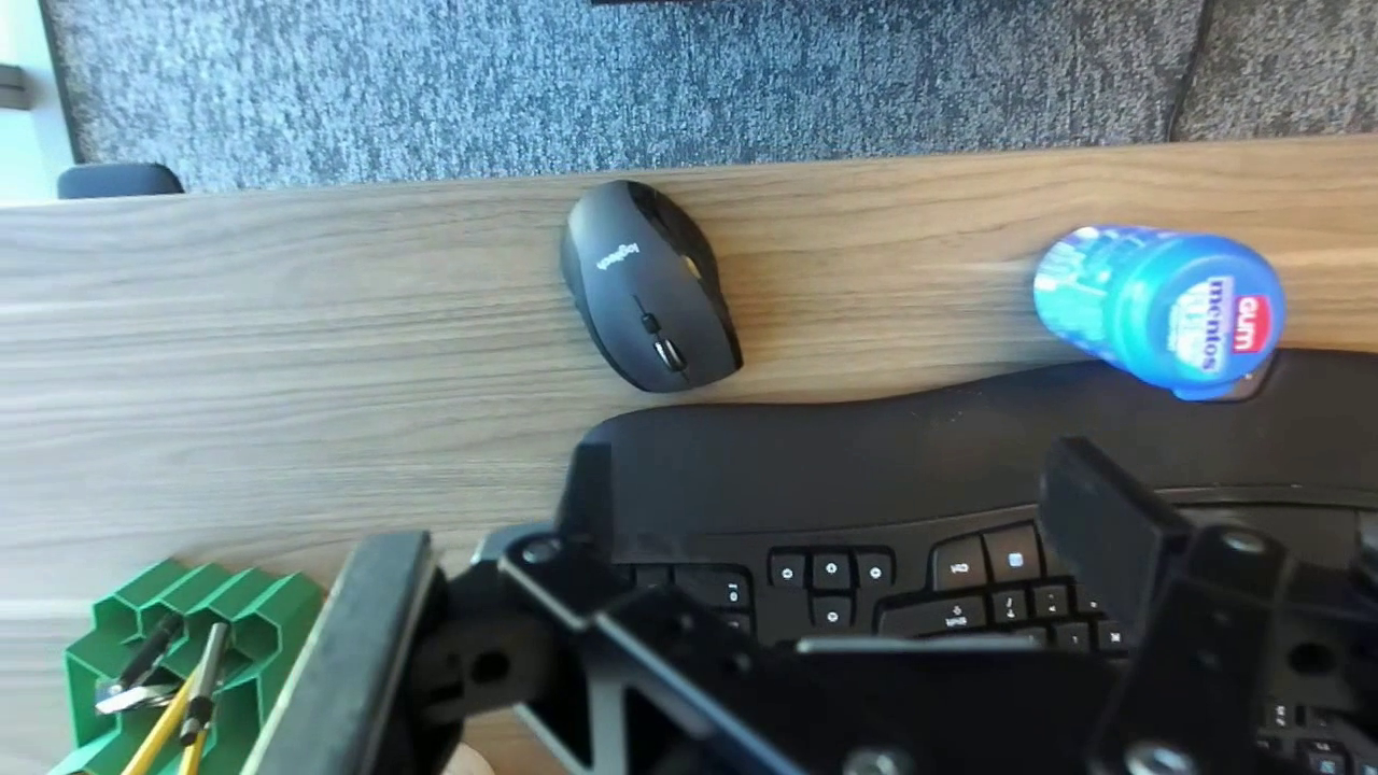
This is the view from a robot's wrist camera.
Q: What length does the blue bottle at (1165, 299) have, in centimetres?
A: 9.9
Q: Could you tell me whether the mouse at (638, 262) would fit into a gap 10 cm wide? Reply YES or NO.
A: YES
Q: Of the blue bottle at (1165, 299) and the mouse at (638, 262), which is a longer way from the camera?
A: mouse
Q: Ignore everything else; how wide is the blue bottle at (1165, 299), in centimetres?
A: 5.2
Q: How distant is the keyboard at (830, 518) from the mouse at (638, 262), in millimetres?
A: 151
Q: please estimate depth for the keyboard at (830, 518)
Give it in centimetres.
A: 37.7
